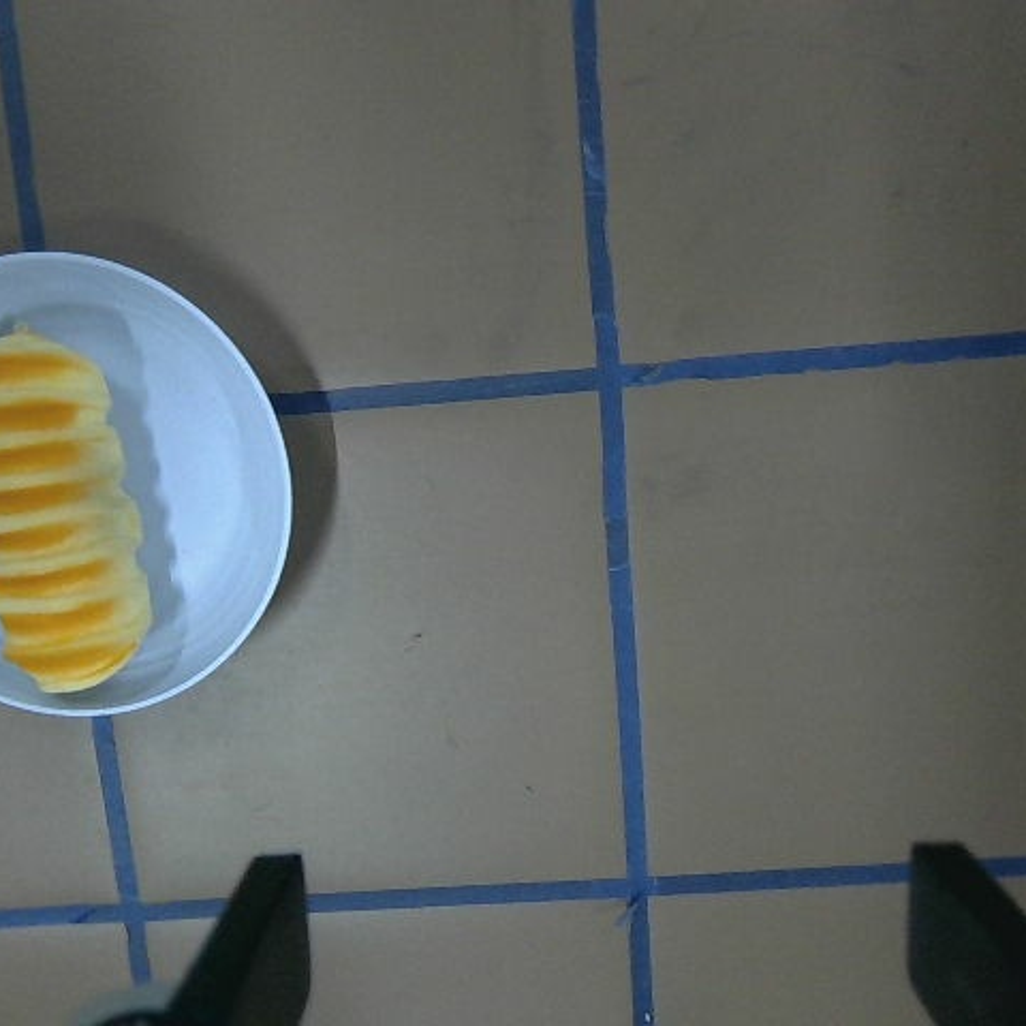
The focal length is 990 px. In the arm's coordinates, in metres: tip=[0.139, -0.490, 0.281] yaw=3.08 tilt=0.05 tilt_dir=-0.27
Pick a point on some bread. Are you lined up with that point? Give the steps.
Bread: at (56, 522)
Going straight down, the gripper lands at: (585, 576)
Offset right in the picture ≈ -0.217 m
Offset up in the picture ≈ 0.032 m
Picture right, in the arm's axes = (cos(yaw), sin(yaw)) = (cos(3.08), sin(3.08)) = (-0.998, 0.062)
Picture up, in the arm's axes = (-sin(yaw), cos(yaw)) = (-0.062, -0.998)
Move = offset right × picture right + offset up × picture up = -0.217 × (-0.998, 0.062) + 0.032 × (-0.062, -0.998) = (0.215, -0.045) m
New position = tip + move = (0.139, -0.490) + (0.215, -0.045) = (0.354, -0.535) m
Distance to move = √(0.215² + (-0.045)²) = 0.220 m
Lined up (within 0.02 m)? 0.220 ≥ 0.02, so no
